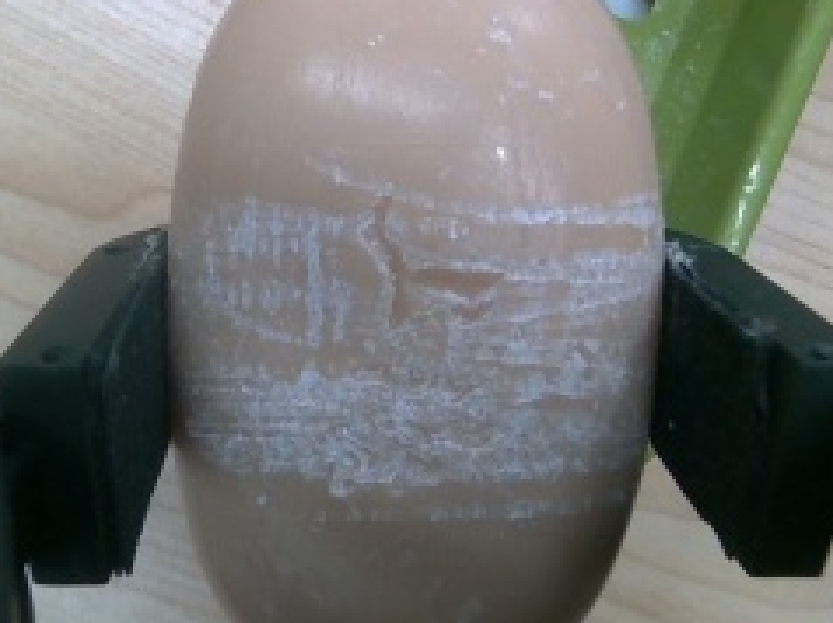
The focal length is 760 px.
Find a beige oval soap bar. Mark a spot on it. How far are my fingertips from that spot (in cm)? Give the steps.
Where the fingertips would meet: pixel (418, 317), depth: about 11.2 cm
Beige oval soap bar: pixel (418, 250), depth: about 6.4 cm
Forward = object depth - fingertip depth = 6.4 - 11.2 = -4.8 cm
Right of the fingertips: about -0.4 cm
Down from the fingertips: about -0.9 cm
Distance = sqrt(forward^2 + right^2 + down^2) = sqrt((-4.8)^2 + (-0.4)^2 + (-0.9)^2) = 4.9 cm
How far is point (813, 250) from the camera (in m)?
0.169
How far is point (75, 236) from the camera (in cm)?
16.4
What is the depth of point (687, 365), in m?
0.078
